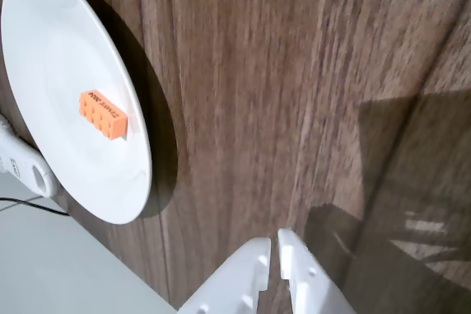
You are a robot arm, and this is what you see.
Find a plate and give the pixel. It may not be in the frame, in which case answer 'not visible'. 49,42
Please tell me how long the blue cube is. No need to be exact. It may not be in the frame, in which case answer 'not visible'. not visible
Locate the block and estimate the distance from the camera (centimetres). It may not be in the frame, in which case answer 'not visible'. 102,114, 19 centimetres
